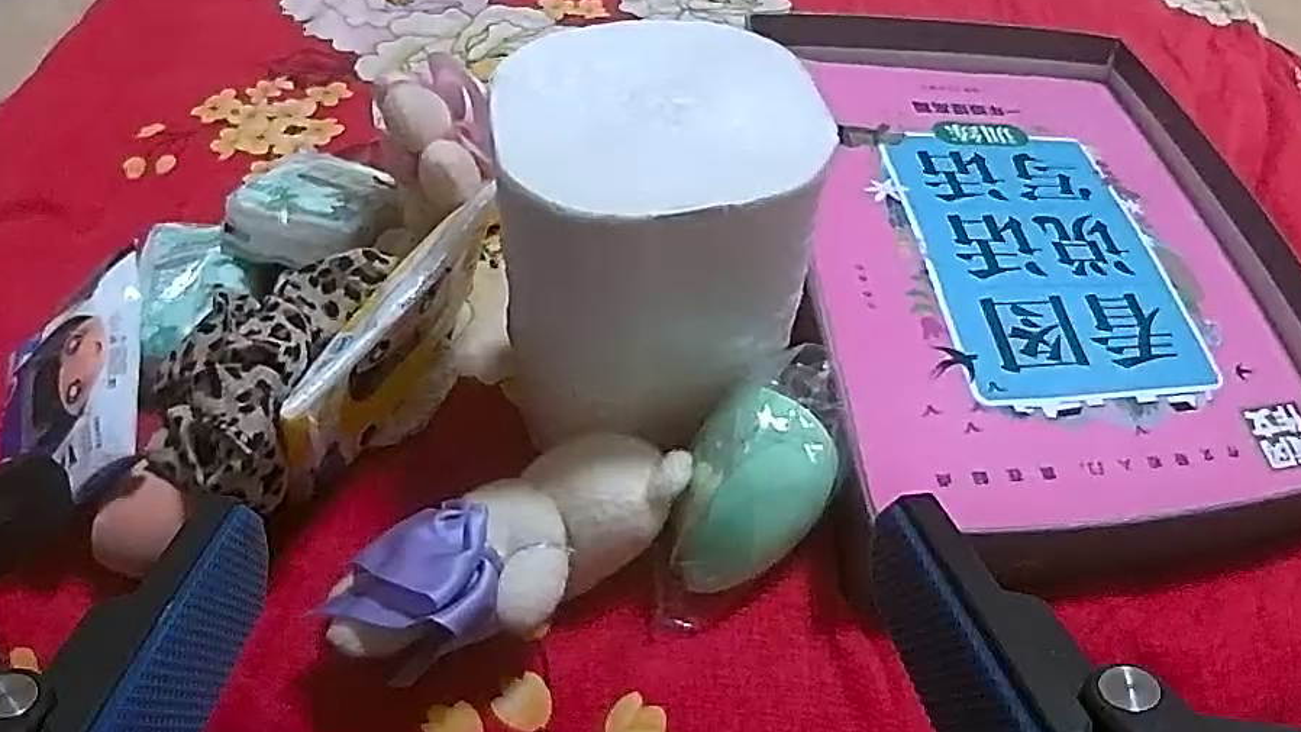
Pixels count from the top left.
the green sponge len ... 0.058 m
3D distance between the green sponge at (759, 483) and the purple bow at (428, 568) ... 0.090 m
larger camera distance the dark tray or the leopard-print scrunchie ... the dark tray
the dark tray at (1259, 215) to the white paper roll at (658, 229) dist ... 0.309 m
